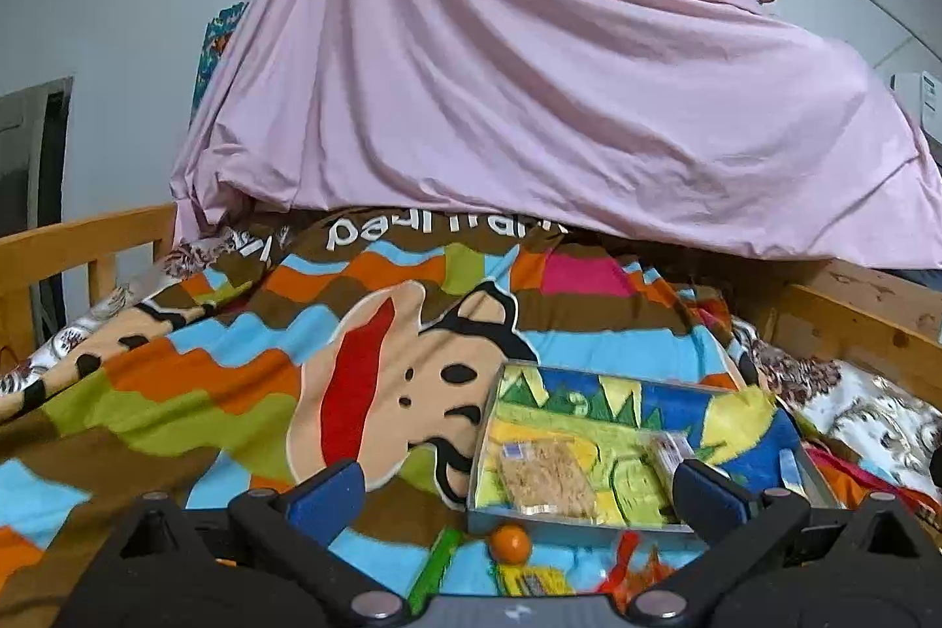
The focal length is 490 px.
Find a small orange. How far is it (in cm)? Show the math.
Location: (510, 545)
Opposite edges: (488, 545), (532, 545)
Apparent size = 532 - 488 = 44 px
Actual size ≈ 3.3 cm
Distance from the camera = focal length * actual size / apparent size = 490 * 3.3 / 44 = 36.8 cm
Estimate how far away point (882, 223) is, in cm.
68.8
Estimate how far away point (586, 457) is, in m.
0.48
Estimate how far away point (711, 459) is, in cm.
49.6
